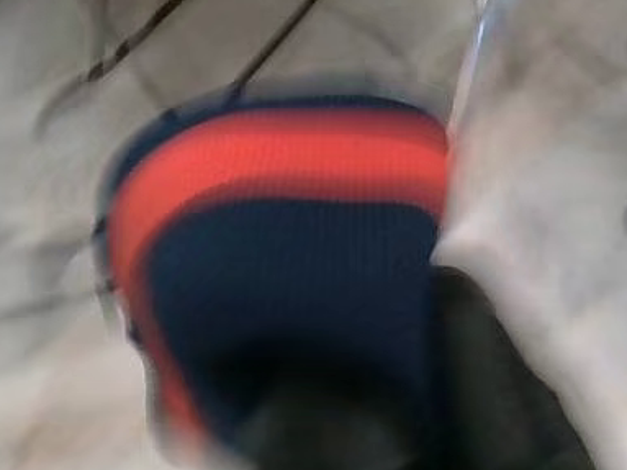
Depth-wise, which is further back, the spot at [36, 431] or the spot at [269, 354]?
the spot at [36, 431]

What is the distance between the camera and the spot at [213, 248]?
about 6.6 centimetres

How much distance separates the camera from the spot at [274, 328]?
about 6.4 centimetres

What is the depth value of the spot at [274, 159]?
about 6.8 centimetres

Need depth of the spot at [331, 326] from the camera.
about 6.2 centimetres

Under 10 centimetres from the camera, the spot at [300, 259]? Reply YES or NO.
YES

